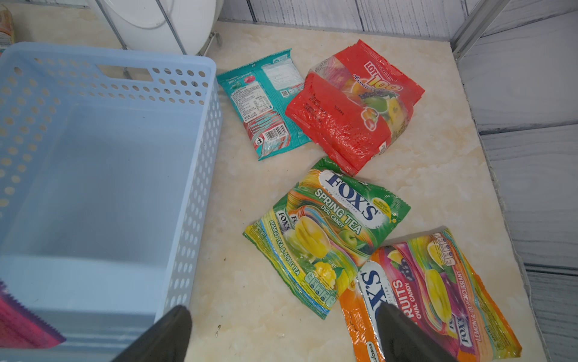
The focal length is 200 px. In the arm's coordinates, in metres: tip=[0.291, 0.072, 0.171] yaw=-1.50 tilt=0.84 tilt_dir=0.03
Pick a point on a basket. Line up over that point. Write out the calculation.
Basket: at (206, 141)
Where the gripper would land: (280, 291)
Error right in the image ≈ -0.090 m
Error up in the image ≈ 0.150 m
Image right, in the arm's axes = (cos(yaw), sin(yaw)) = (cos(-1.50), sin(-1.50)) = (0.071, -0.997)
Image up, in the arm's axes = (-sin(yaw), cos(yaw)) = (0.997, 0.071)
Move = error right × image right + error up × image up = -0.090 × (0.071, -0.997) + 0.150 × (0.997, 0.071) = (0.143, 0.100) m
Target = tip + move = (0.291, 0.072) + (0.143, 0.100) = (0.434, 0.172) m
Distance to move = √(0.143² + 0.100²) = 0.174 m
Lined up before the move (within 0.02 m)? 0.174 ≥ 0.02, so no
